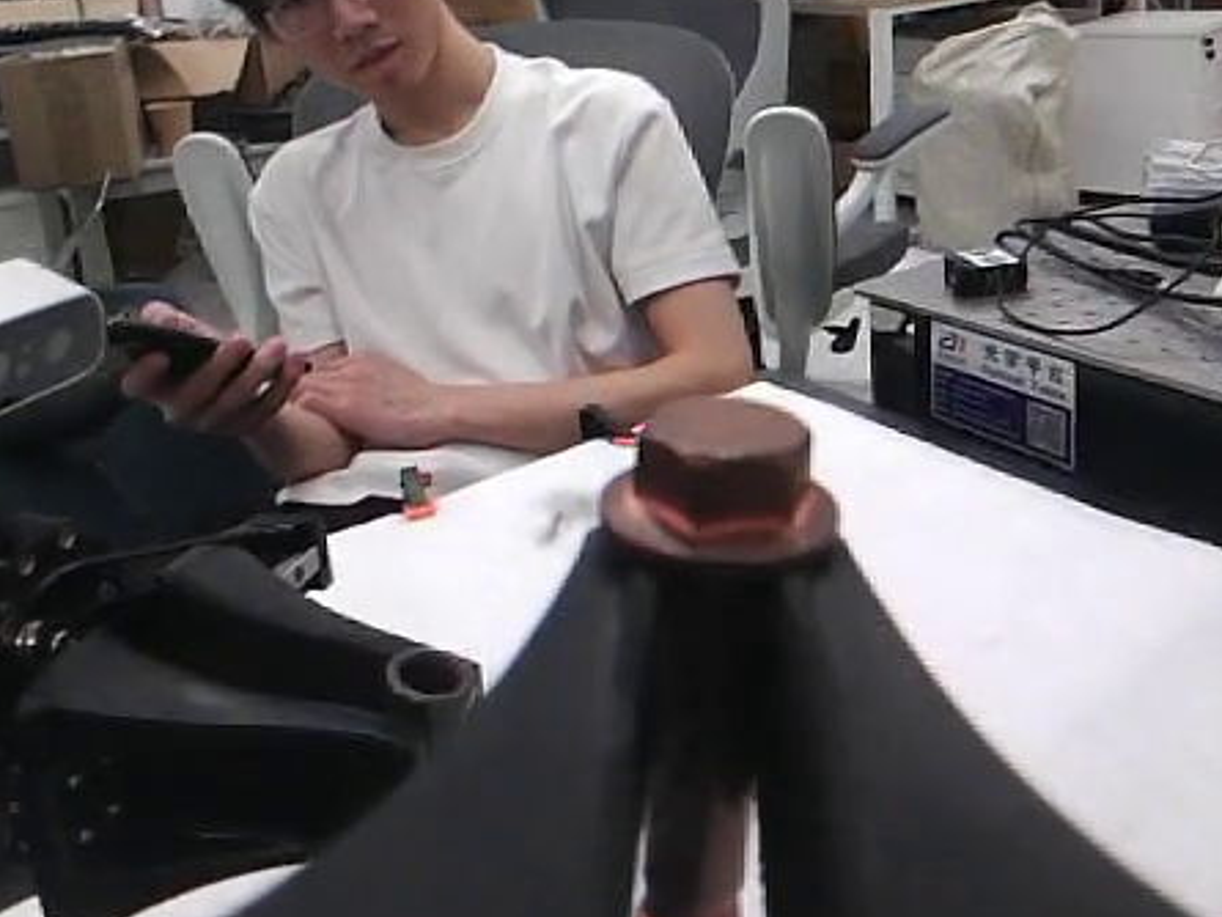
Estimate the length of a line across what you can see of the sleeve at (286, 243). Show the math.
True size ~ 16.5 cm
Edges: (269, 173), (312, 349)
Size in pixels = sqrt((312 - 269)**2 + (349 - 173)**2) = 181 px
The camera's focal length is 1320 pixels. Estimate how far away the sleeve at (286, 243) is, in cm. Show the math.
Depth = focal length * true size / size in pixels = 1320 * 16.5 / 181 = 120.3 cm
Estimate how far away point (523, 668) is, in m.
0.090
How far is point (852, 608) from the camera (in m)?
0.100
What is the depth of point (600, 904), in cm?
7.1
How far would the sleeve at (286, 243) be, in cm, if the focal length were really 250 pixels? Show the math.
Depth = focal length * true size / size in pixels = 250 * 16.5 / 181 = 22.8 cm
